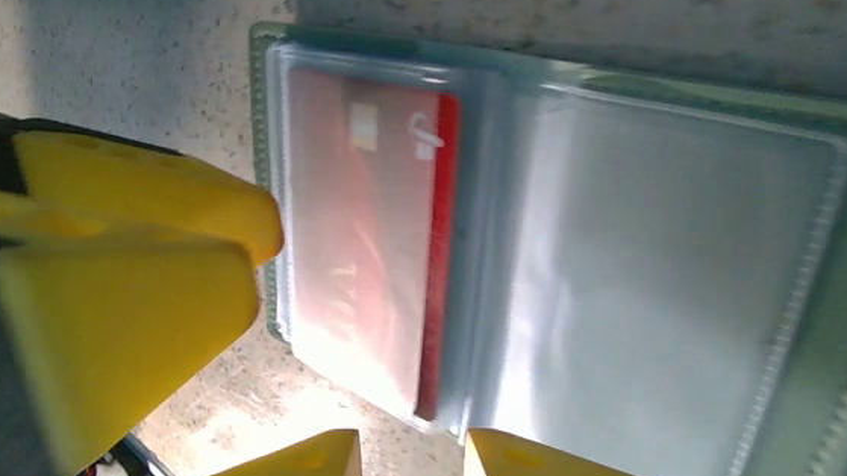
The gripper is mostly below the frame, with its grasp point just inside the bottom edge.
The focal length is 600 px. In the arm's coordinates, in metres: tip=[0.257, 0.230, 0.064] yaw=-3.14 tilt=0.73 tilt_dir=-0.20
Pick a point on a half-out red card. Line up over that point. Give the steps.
Half-out red card: pixel (373, 144)
Spot straight below the gripper: (575, 332)
Error right in the image ≈ -0.048 m
Error up in the image ≈ 0.038 m
Image right, in the arm's axes = (cos(yaw), sin(yaw)) = (cos(-3.14), sin(-3.14)) = (-1.000, -0.002)
Image up, in the arm's axes = (-sin(yaw), cos(yaw)) = (0.002, -1.000)
Move = error right × image right + error up × image up = -0.048 × (-1.000, -0.002) + 0.038 × (0.002, -1.000) = (0.048, -0.038) m
Target = tip + move = (0.257, 0.230) + (0.048, -0.038) = (0.305, 0.192) m
Length of the move = √(0.048² + (-0.038)²) = 0.061 m
Lined up before the move (within 0.02 m)? 0.061 ≥ 0.02, so no
